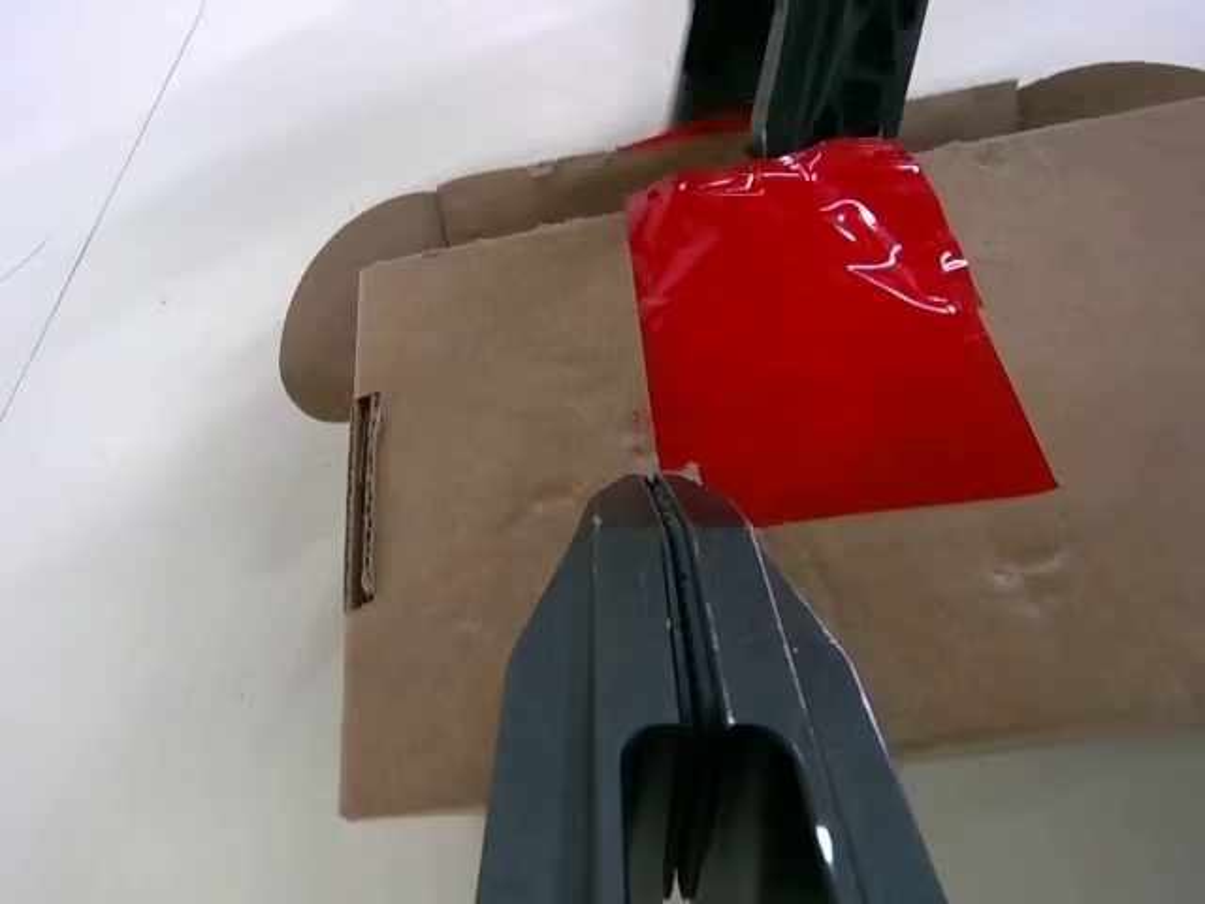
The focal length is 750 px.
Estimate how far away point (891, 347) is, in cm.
10.8
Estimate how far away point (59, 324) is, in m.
0.257
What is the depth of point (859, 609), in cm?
9.3
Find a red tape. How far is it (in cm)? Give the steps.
Pixel: (829, 324)
Edge pixels: (645, 356), (980, 311)
Size in the image = √((980 − 645)² + (356 − 311)²) = 338 px
True size ≈ 5.0 cm
Distance from the camera = focal length × true size / size in the image = 750 × 5.0 / 338 = 11.1 cm
